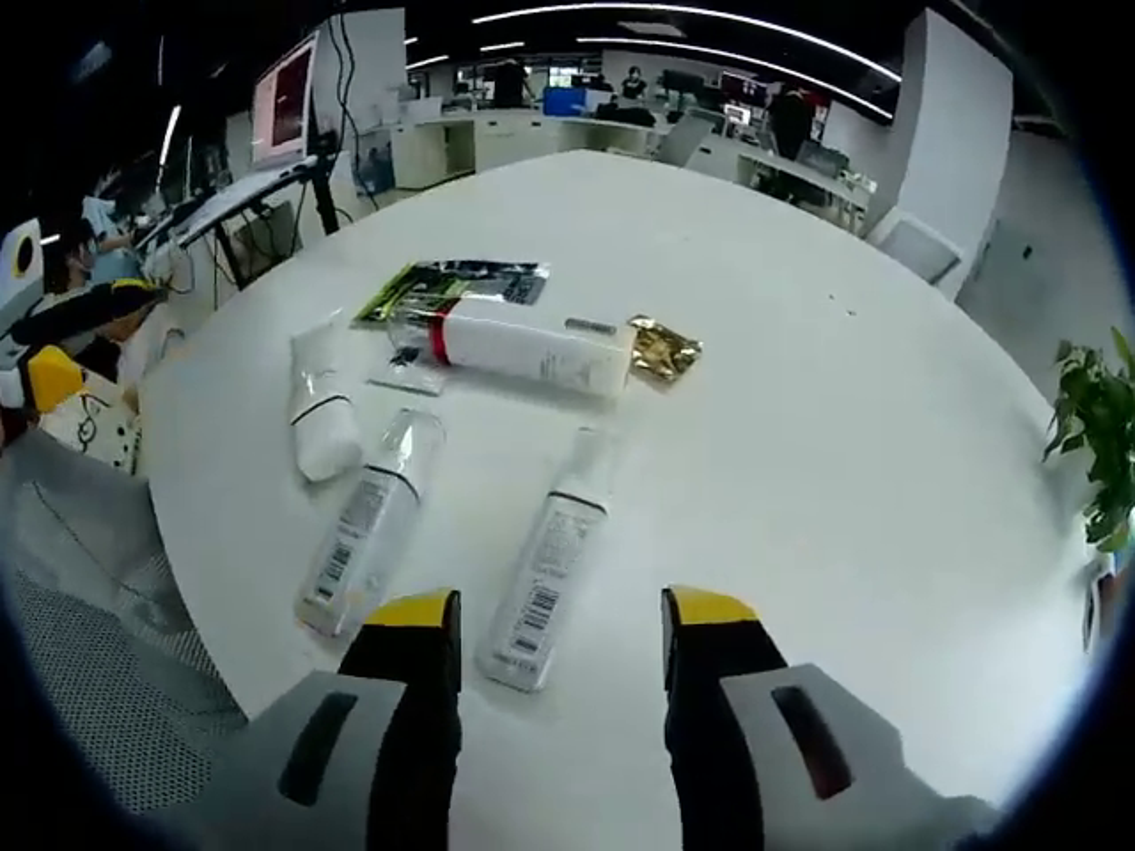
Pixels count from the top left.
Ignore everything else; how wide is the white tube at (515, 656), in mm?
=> About 24 mm.
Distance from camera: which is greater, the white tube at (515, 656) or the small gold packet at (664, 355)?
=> The small gold packet.
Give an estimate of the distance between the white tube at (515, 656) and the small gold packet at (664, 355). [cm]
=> About 22.0 cm.
